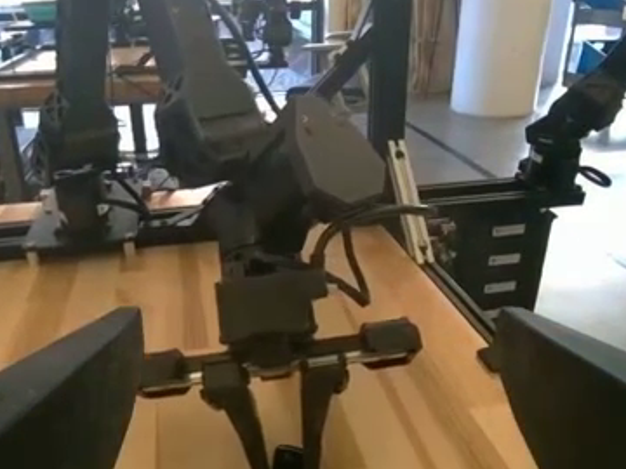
Prompt: Now determine: the surface at (200,256) or the surface at (258,209), which is farther from the camera?
Response: the surface at (200,256)

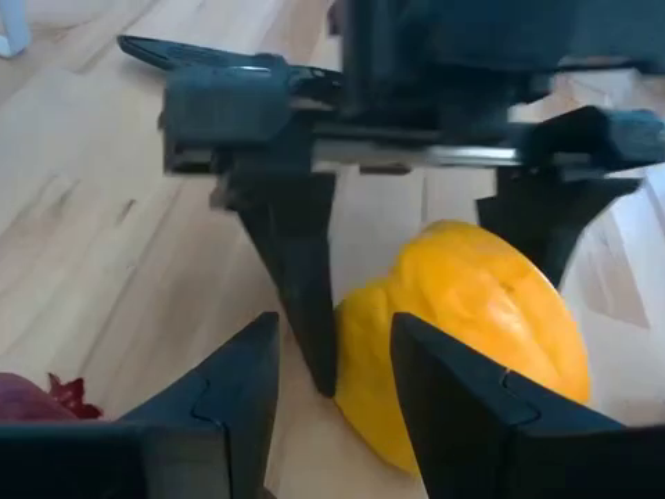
Prompt: Now determine: the surface at (642,373) or the surface at (78,370), which is farther from the camera?
Response: the surface at (642,373)

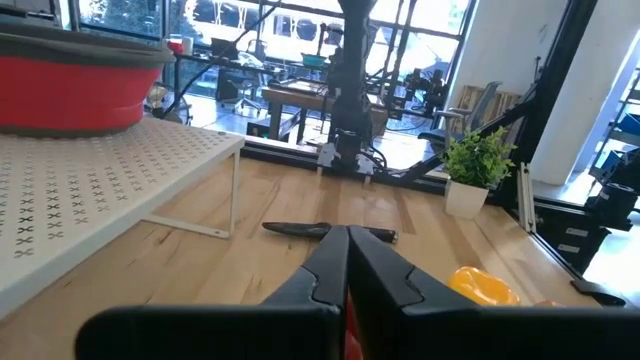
Prompt: Now determine: the surface at (199,20) or the surface at (85,199), which is farther from the camera?
Response: the surface at (199,20)

